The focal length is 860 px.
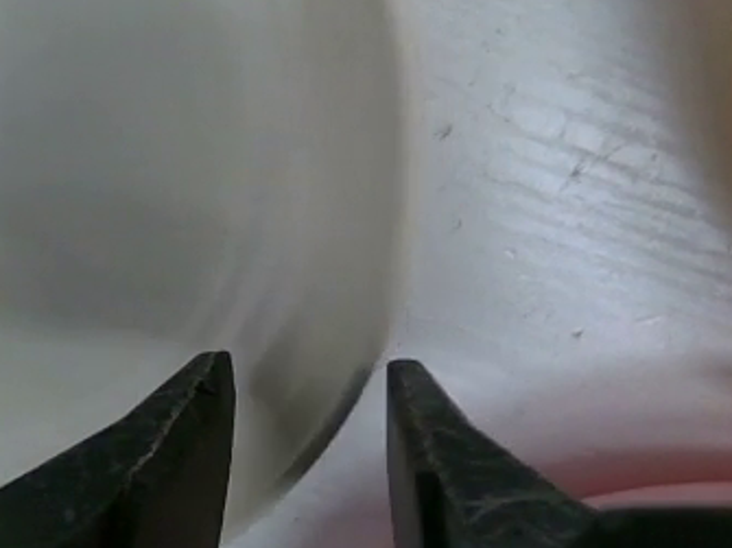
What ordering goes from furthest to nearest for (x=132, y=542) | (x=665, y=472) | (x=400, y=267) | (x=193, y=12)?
1. (x=665, y=472)
2. (x=400, y=267)
3. (x=193, y=12)
4. (x=132, y=542)

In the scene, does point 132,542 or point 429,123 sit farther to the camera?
point 429,123

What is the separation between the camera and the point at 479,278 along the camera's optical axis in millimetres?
154

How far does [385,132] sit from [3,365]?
87 millimetres

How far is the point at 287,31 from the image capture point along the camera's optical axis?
0.429ft

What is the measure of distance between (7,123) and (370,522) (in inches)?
4.21

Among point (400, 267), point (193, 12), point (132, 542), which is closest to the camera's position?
point (132, 542)

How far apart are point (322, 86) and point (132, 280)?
1.97 inches

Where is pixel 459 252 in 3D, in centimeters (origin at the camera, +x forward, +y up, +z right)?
(15.1, 0.4, 1.6)

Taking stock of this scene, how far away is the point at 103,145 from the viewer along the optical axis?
0.463 ft

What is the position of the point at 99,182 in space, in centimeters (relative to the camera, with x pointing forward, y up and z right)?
(14.4, 1.6, -4.5)

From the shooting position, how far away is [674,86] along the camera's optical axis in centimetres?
13.5

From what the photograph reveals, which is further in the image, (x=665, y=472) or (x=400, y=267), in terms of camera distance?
(x=665, y=472)

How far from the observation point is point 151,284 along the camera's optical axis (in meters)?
0.15

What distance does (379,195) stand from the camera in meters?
0.14

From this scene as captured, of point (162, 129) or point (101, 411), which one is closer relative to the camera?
point (162, 129)

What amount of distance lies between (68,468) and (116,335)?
0.07 m

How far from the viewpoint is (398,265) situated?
0.15 metres

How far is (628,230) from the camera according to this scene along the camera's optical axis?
0.485 feet

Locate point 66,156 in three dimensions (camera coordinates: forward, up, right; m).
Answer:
(0.142, 0.020, -0.050)

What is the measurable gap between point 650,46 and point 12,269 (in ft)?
0.38

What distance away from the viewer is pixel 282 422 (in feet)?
0.53

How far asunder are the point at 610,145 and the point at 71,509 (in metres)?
0.10
